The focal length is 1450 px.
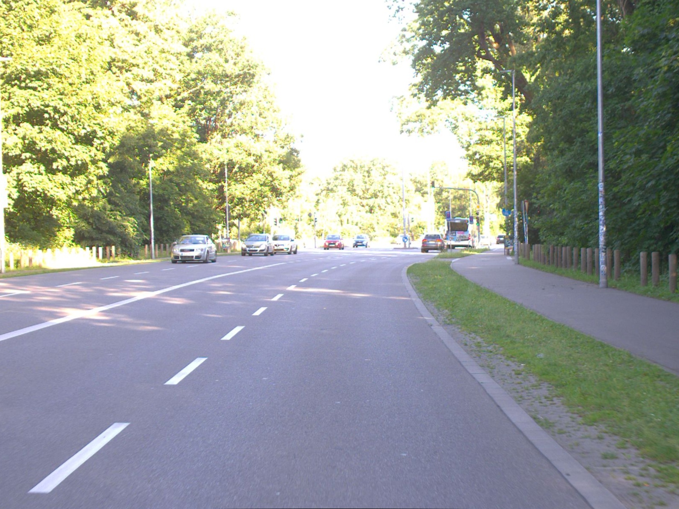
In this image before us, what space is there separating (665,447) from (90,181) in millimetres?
56115

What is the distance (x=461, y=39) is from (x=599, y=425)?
188 feet

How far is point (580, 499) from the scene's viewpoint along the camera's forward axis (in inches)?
340

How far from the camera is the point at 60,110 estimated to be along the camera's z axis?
197 feet

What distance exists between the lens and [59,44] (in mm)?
62925

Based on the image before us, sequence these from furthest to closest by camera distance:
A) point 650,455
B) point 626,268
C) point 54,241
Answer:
point 54,241, point 626,268, point 650,455

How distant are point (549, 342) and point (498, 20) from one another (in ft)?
160

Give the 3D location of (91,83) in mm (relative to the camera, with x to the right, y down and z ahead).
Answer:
(-10338, -7097, 60602)

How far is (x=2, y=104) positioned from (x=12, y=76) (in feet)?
4.76

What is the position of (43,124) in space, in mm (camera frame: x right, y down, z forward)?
(-13310, -5795, 65311)

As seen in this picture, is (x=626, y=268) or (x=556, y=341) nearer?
(x=556, y=341)

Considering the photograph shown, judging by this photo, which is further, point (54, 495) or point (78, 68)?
point (78, 68)

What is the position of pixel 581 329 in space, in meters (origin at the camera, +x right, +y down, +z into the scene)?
(3.90, 1.20, 23.51)

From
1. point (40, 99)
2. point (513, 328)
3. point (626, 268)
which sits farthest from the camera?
point (40, 99)

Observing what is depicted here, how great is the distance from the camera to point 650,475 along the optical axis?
372 inches

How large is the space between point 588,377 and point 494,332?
24.0 ft

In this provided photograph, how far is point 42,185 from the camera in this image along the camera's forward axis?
60.8 meters

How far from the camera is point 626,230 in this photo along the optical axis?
1508 inches

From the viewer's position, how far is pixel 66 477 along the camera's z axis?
9142 millimetres

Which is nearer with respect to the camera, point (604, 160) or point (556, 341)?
point (556, 341)

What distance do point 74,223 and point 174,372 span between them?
61753 mm

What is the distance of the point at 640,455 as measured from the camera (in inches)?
399

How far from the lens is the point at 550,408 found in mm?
13081
